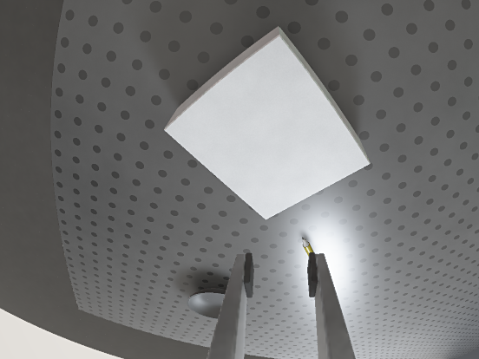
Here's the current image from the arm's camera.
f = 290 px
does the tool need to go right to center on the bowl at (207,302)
nope
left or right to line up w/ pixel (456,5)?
right
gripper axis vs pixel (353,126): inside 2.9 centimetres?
nope
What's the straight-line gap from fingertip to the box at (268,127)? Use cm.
10.9 centimetres
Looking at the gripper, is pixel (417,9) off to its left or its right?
right
